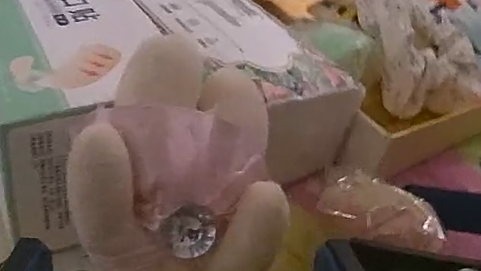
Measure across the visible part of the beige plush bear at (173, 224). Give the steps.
Actual size ≈ 5.8 cm
Endpoints: (72, 213), (284, 236)
Apparent size = √((284 - 72)² + (236 - 213)²) = 213 px
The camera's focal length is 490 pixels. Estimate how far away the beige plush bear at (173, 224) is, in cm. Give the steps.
Depth = focal length · actual size / apparent size = 490 · 5.8 / 213 = 13.3 cm
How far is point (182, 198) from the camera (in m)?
0.127
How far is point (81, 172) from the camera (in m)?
0.119
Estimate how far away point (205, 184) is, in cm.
12.8
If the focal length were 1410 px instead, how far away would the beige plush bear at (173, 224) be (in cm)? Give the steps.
Depth = focal length · actual size / apparent size = 1410 · 5.8 / 213 = 38.4 cm
